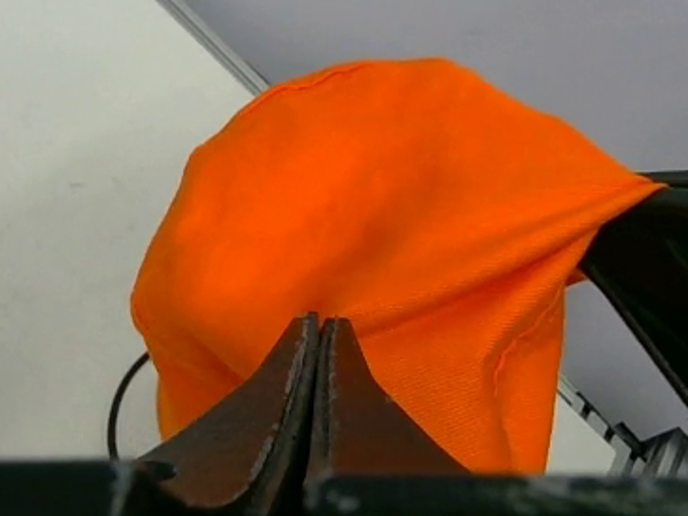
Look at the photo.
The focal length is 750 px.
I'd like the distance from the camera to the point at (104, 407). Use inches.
I'd say 18.4 in.
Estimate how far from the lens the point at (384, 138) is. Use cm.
About 18.9 cm.
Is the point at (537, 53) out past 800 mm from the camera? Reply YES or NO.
NO
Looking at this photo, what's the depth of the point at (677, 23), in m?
The point at (677, 23) sits about 0.470 m away.
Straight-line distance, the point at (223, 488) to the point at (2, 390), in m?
Close to 0.428 m.
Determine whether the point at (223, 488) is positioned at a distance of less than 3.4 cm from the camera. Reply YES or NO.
NO
